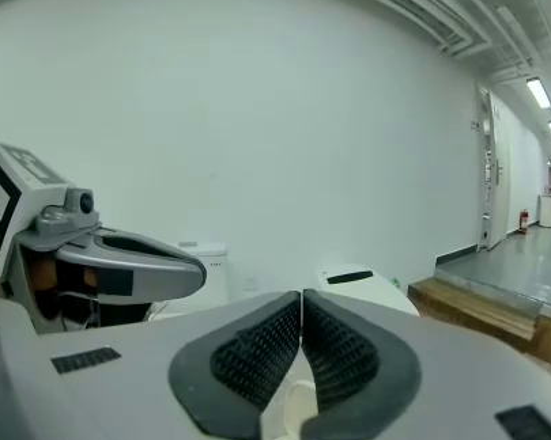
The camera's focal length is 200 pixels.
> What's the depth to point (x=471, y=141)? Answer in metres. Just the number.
1.54
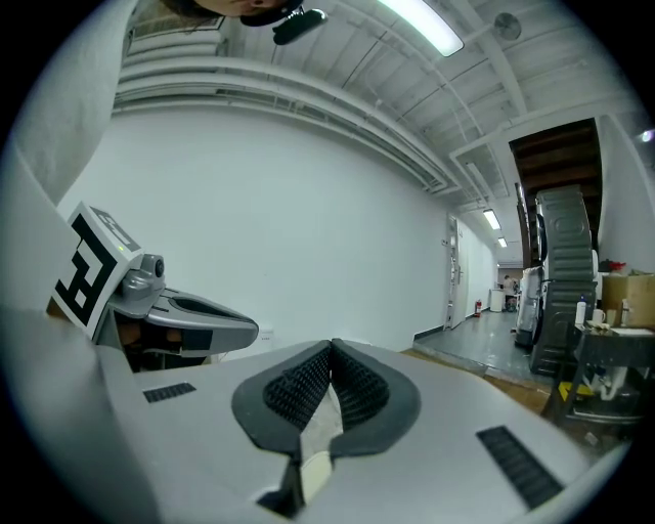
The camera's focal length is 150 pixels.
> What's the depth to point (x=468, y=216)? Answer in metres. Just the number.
2.89
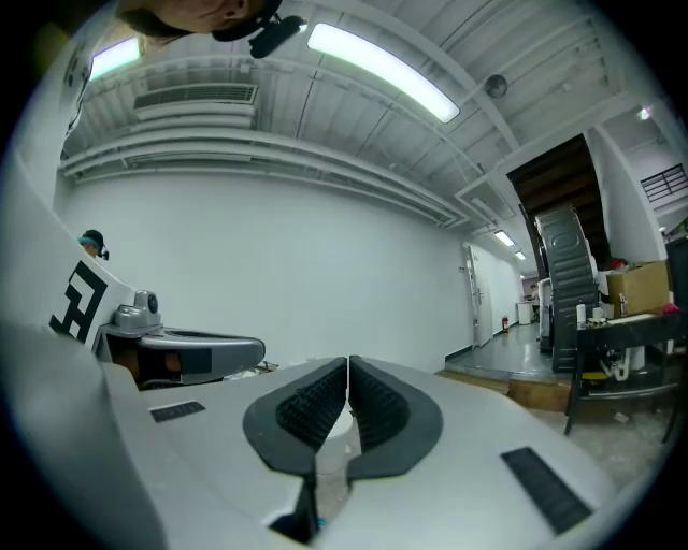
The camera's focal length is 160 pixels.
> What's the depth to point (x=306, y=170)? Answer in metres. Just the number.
1.64
